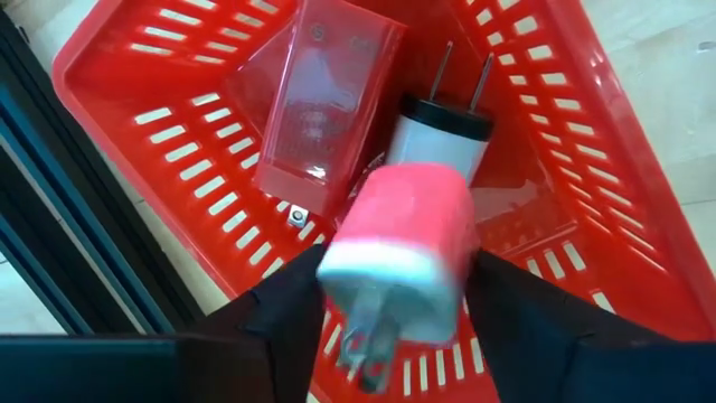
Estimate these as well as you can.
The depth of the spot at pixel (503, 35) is 0.098 m.
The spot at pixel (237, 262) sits 0.118 m from the camera.
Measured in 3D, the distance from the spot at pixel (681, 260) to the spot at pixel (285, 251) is 0.114 m.
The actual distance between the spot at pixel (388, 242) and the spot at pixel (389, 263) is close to 0.005 m.
